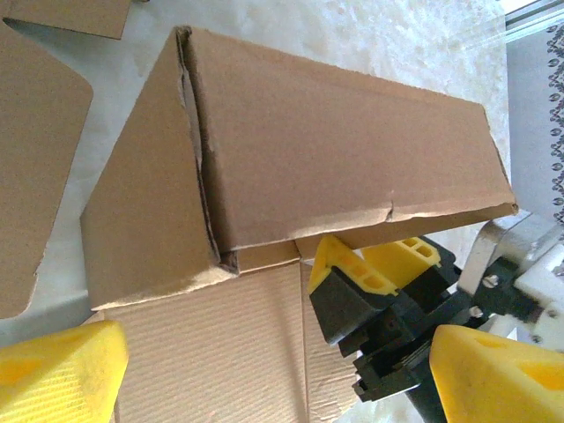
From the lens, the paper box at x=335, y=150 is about 90 millimetres away.
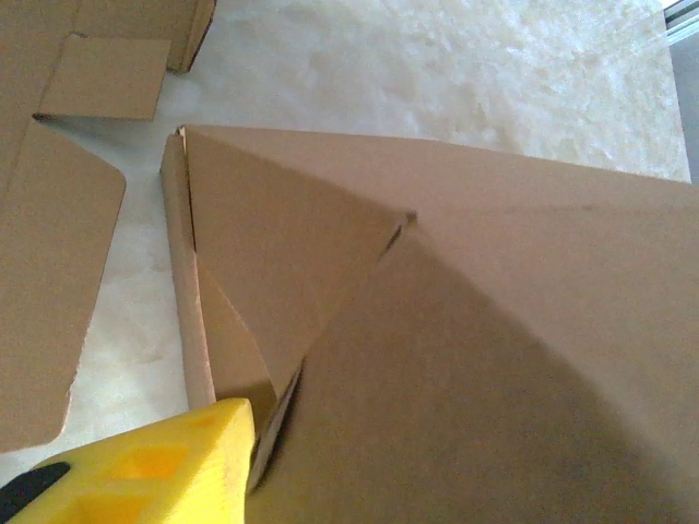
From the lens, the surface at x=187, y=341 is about 206 millimetres away.
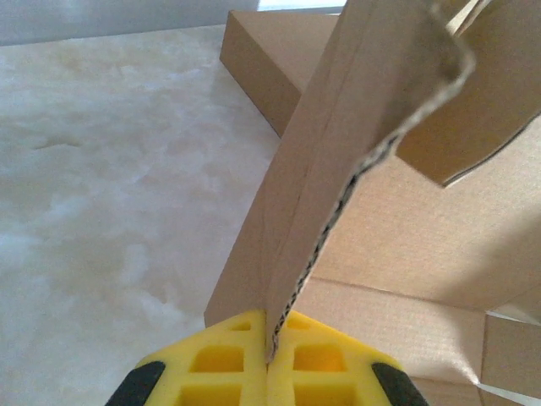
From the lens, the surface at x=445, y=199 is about 142 millimetres away.
